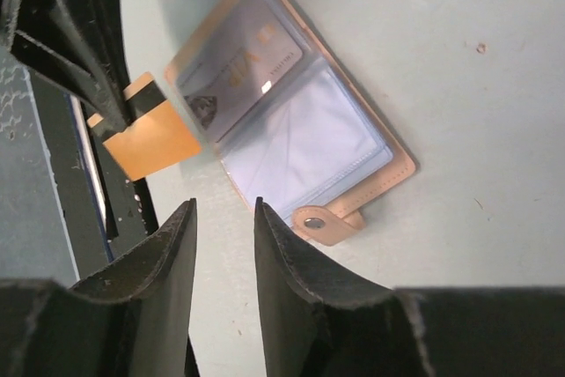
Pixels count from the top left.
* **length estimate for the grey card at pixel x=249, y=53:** 3 inches.
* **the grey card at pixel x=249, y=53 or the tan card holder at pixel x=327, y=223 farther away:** The grey card.
